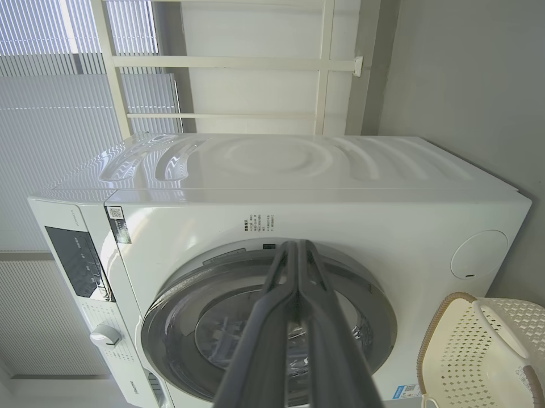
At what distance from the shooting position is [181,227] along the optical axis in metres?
0.390

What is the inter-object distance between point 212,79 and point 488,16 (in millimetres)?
879

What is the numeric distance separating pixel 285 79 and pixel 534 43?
79.4cm

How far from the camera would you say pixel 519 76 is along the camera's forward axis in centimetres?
45.0

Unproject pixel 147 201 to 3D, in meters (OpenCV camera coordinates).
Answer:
(-0.167, -0.004, 0.381)

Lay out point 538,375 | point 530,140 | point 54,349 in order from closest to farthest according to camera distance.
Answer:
1. point 538,375
2. point 530,140
3. point 54,349

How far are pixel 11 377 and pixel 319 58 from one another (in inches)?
111.22

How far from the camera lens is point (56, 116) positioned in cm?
119.1

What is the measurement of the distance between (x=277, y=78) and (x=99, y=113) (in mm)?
760

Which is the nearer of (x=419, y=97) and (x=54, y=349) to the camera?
(x=419, y=97)

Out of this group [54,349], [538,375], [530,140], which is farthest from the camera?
[54,349]

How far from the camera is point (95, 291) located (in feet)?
1.459

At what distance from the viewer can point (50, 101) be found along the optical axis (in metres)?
1.164

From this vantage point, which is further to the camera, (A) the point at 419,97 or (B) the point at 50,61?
(B) the point at 50,61

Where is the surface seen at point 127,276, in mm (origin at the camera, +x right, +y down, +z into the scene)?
(-217, 108, 424)

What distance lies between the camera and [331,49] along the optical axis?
3.387 feet

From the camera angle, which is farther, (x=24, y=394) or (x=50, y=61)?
(x=24, y=394)

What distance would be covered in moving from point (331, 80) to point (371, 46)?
19.7 centimetres

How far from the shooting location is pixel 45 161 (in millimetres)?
1273

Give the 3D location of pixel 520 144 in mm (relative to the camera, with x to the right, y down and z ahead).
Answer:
(429, -103, 448)

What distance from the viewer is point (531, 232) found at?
16.45 inches

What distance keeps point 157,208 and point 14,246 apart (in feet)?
5.381

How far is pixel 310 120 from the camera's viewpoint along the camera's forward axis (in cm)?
113.3
